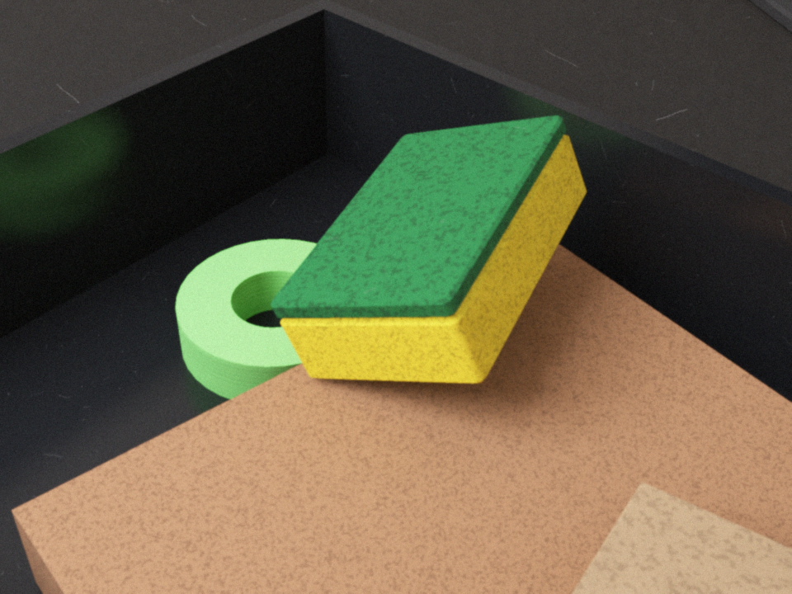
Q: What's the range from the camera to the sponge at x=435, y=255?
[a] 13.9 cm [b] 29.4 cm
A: [b] 29.4 cm
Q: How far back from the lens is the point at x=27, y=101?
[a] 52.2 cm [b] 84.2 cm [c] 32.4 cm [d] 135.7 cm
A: [a] 52.2 cm
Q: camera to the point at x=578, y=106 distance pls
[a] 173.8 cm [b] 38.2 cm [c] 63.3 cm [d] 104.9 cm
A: [b] 38.2 cm
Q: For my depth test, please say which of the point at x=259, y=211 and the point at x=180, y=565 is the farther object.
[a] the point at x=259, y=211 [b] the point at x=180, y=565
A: [a] the point at x=259, y=211
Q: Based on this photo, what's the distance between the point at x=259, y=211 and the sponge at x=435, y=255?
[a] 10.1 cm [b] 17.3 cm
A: [b] 17.3 cm
